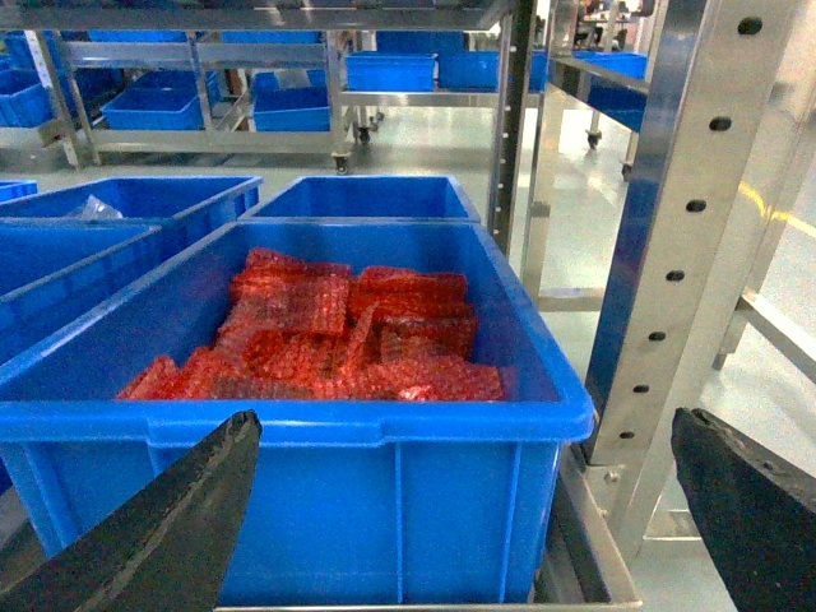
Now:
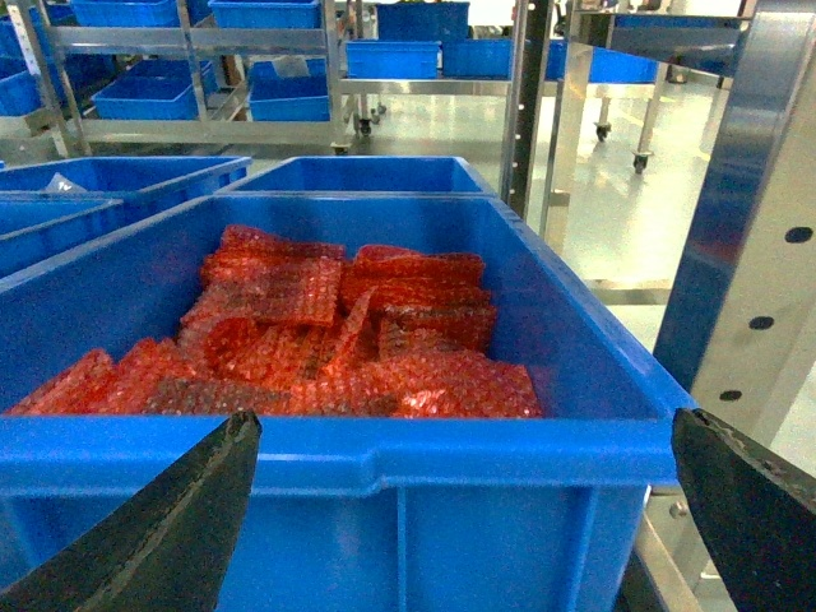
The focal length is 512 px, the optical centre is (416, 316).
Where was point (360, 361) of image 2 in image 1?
[366, 363]
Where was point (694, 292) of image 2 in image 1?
[613, 311]
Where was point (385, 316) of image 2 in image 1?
[386, 326]
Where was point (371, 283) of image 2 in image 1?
[374, 299]
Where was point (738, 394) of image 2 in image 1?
[646, 388]
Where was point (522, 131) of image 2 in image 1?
[505, 156]
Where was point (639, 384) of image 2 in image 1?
[553, 379]
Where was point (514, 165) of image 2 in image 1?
[499, 185]
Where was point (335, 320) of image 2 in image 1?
[345, 330]
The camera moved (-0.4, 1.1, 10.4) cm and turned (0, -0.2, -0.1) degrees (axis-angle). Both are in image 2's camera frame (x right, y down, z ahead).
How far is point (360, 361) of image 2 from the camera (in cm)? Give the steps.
Match in image 1: (366, 363)
Lens distortion: small
Corrected for the turn = (366, 363) rotated by (0, 0.2, 0.1) degrees = (368, 363)
Parallax in x = 368 − 360 = 8 px, too small to triangulate
Depth ≈ 39.1 cm
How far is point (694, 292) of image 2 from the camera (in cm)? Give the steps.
Match in image 1: (613, 311)
Lens distortion: small
Corrected for the turn = (613, 311) rotated by (0, 0.2, 0.1) degrees = (615, 311)
Parallax in x = 615 − 694 = -79 px
Pixels from centre = 615 − 416 = 199 px
Depth = (focal length × move right − pixels from centre × move ahead) ÷ parallax = (512 × (-0.4) − 199 × 10.4) ÷ (-79) = (-204.8 − 2069.6) ÷ (-79) = -2274.4 ÷ (-79) = 28.8 cm
